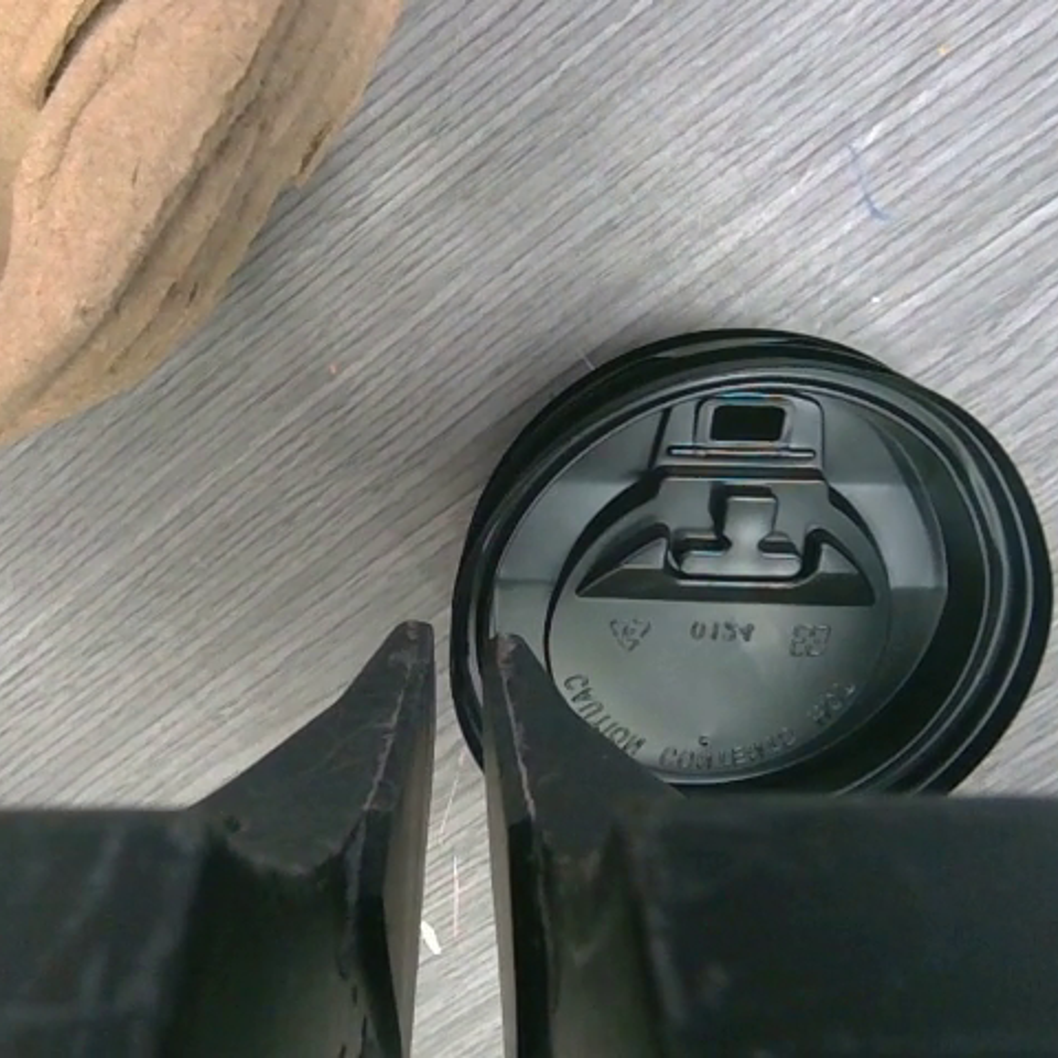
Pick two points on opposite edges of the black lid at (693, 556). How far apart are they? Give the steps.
Actual span ≈ 9.5 cm
Edge pixels: (467, 548), (1048, 570)
Apparent span = √((1048 − 467)² + (570 − 548)²) = 581 px
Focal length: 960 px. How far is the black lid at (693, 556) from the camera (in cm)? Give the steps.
Depth = focal length × actual span ÷ apparent span = 960 × 9.5 ÷ 581 = 15.7 cm
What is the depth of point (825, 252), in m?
0.165
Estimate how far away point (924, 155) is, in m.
0.161
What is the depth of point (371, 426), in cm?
17.5
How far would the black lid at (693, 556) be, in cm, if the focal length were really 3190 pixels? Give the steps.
Depth = focal length × actual span ÷ apparent span = 3190 × 9.5 ÷ 581 = 52.2 cm
